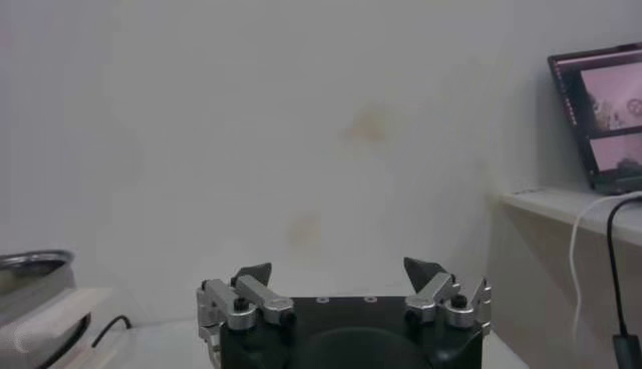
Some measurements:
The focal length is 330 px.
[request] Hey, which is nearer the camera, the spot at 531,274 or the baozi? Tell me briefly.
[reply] I can't find the baozi in this picture.
